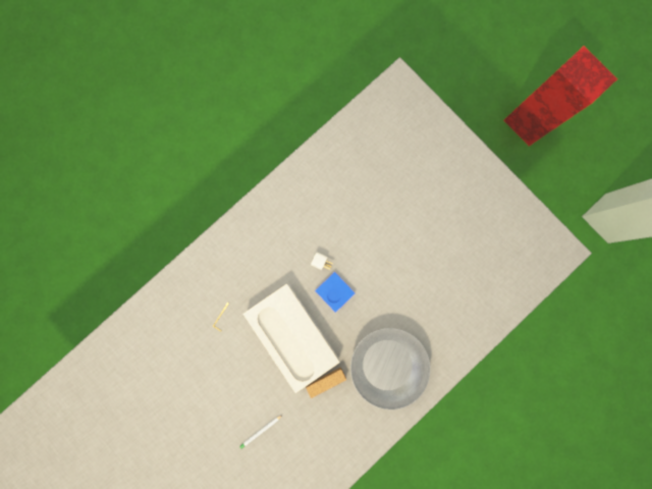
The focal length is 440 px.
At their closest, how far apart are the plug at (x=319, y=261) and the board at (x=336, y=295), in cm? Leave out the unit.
1.0
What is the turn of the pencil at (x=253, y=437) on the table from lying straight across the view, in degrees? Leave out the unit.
37
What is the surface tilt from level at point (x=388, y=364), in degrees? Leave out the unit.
0
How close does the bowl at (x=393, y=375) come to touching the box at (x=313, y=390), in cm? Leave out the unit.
1.3
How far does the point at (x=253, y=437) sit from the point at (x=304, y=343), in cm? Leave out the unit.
23.2
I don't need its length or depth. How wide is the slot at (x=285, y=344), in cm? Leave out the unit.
4.8
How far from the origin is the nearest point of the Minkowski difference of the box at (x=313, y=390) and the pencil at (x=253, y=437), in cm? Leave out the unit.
7.4
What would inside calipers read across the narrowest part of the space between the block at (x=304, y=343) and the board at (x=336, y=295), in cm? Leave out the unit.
3.9
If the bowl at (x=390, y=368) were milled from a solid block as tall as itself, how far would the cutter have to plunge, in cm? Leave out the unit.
4.2
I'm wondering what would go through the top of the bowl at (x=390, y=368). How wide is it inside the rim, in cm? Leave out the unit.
16.3
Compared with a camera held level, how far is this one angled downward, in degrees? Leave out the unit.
85
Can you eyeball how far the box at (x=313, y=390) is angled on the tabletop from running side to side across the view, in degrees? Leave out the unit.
27
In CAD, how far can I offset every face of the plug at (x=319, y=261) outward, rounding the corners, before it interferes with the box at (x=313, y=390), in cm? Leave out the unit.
21.1
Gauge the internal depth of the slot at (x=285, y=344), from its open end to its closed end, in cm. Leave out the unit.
1.3
